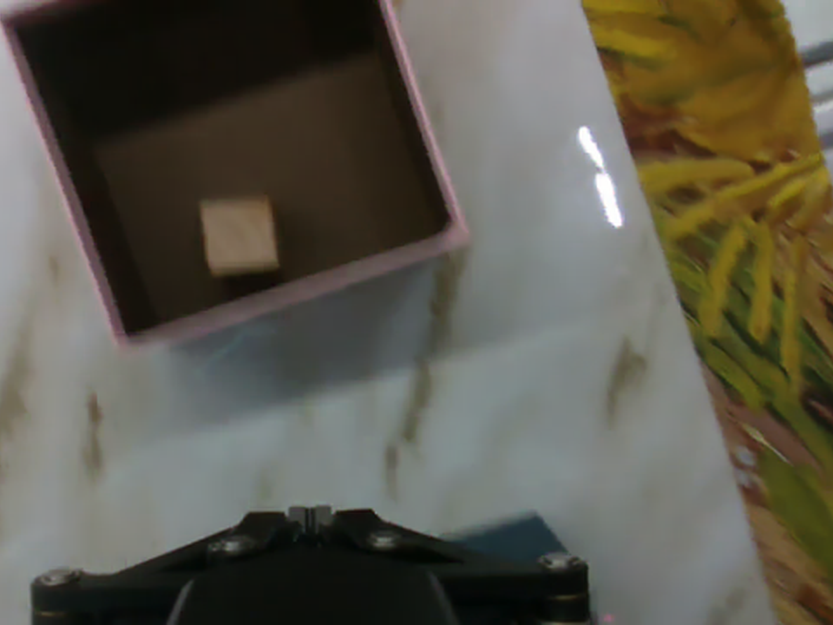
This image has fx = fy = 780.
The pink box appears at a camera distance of 36.6 cm.
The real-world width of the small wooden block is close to 3.0 cm.
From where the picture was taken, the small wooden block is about 34.0 cm away.
